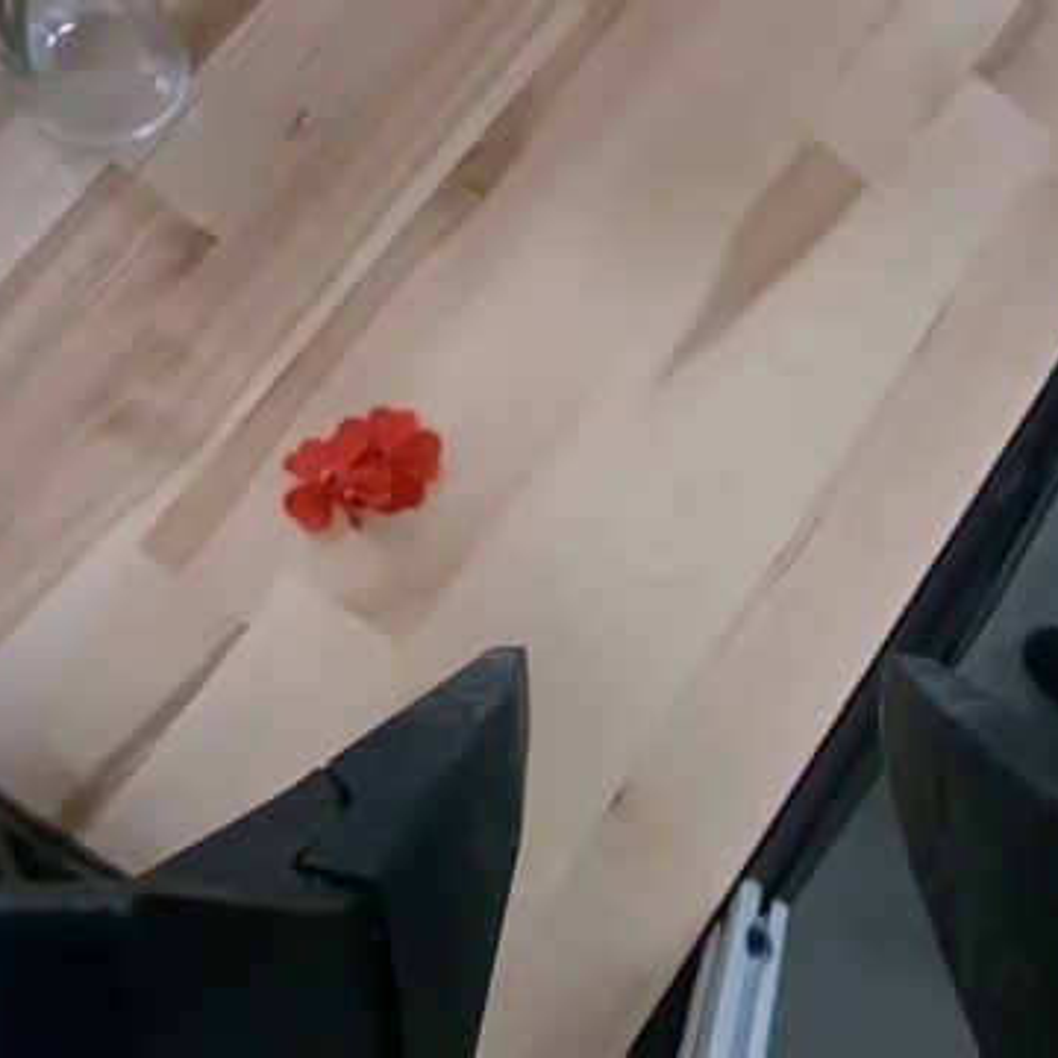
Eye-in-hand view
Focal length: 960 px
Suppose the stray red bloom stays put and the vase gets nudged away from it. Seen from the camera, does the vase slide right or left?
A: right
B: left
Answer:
B
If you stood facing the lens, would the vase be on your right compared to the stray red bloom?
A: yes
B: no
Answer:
A
